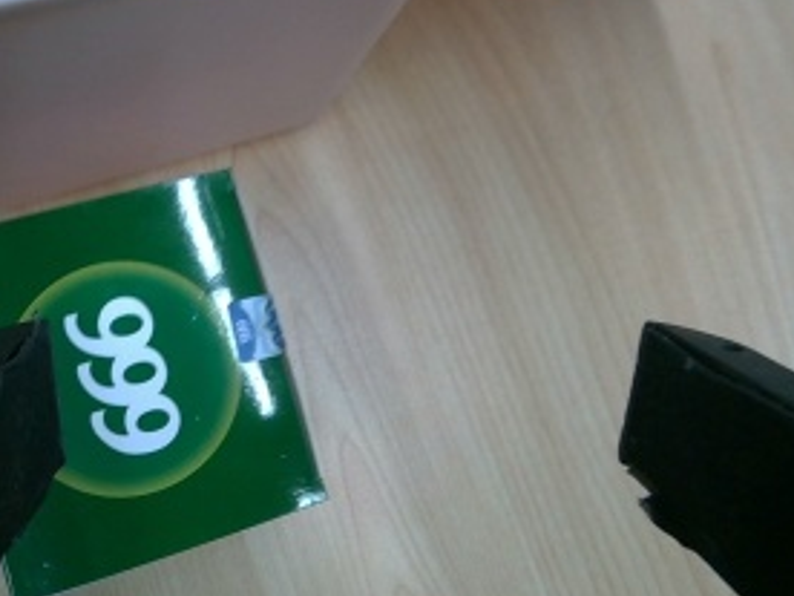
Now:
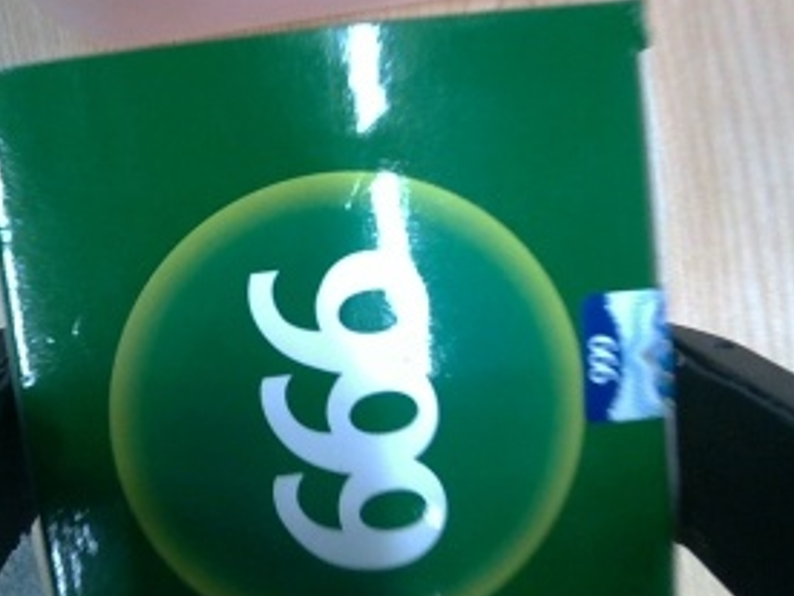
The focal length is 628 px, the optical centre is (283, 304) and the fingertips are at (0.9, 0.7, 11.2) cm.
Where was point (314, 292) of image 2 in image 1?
[96, 320]
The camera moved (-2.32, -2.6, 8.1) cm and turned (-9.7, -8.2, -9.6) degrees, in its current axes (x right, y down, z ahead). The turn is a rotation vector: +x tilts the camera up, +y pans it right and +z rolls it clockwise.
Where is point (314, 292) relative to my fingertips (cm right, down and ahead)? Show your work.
In image 1: (96, 320)
Lens distortion: small
Corrected for the turn = (96, 320) rotated by (9.7, 8.2, 9.6) degrees = (197, 191)
Shift in x = 197 - 314 = -117 px
Pixels from centre = 197 - 283 = -86 px
Depth = (focal length * move right - pixels from centre * move ahead) / shift = (628 * (-2.32) - (-86) * 8.1) / (-117) = (-1456.96 - (-696.6)) / (-117) = -760.36 / (-117) = 6.5 cm
Right of the camera = (x - centre x) * depth / focal length = (314 - 283) * 6.5 / 628 = 0.3 cm
Down from the camera = (y - centre y) * depth / focal length = (292 - 304) * 6.5 / 628 = -0.1 cm
Offset = (right, down, depth) - fingertips = (0.3, -0.1, 6.5) - (0.9, 0.7, 11.2) = (-0.6, -0.8, -4.7) cm
Would closing now pinch that exact spot? no
